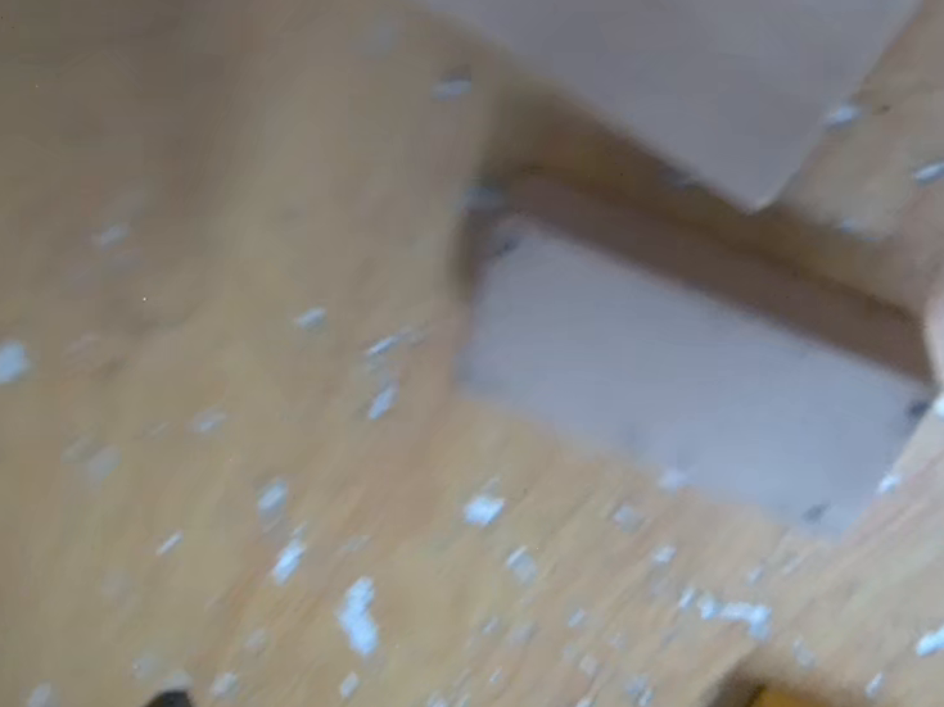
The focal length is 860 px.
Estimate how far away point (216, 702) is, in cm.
19.3
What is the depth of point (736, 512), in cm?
13.8
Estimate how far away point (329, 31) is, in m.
0.114
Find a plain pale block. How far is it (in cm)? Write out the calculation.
Location: (712, 367)
Edge pixels: (650, 471), (732, 251)
Size in pixels = √((732 − 650)² + (471 − 251)²) = 235 px
Actual size ≈ 3.1 cm
Distance from the camera = focal length × actual size ÷ size in pixels = 860 × 3.1 ÷ 235 = 11.3 cm
